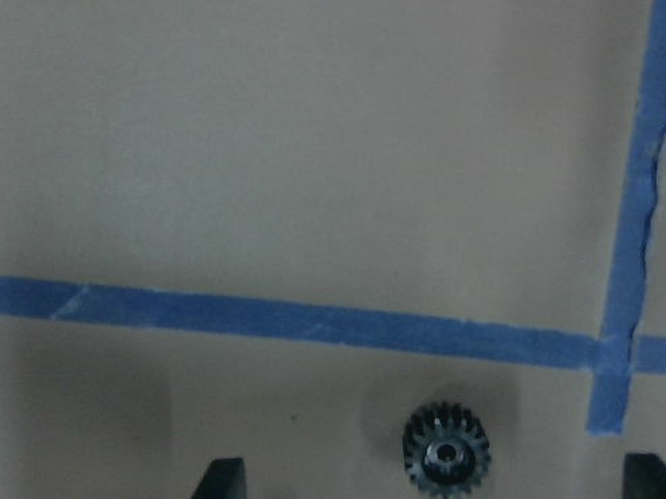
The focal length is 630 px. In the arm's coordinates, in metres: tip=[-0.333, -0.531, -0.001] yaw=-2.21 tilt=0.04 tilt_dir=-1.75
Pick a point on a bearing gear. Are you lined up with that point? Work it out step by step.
Bearing gear: pixel (447, 452)
Spot straight below the gripper: (430, 469)
Error right in the picture ≈ 0.005 m
Error up in the picture ≈ 0.004 m
Picture right, in the arm's axes = (cos(yaw), sin(yaw)) = (cos(-2.21), sin(-2.21)) = (-0.597, -0.803)
Picture up, in the arm's axes = (-sin(yaw), cos(yaw)) = (0.803, -0.597)
Move = error right · picture right + error up · picture up = 0.005 · (-0.597, -0.803) + 0.004 · (0.803, -0.597) = (0.000, -0.006) m
Goal = tip + move = (-0.333, -0.531) + (0.000, -0.006) = (-0.333, -0.537) m
Distance to move = √(0.000² + (-0.006)²) = 0.006 m
Lined up (within 0.02 m)? 0.006 < 0.02, so yes
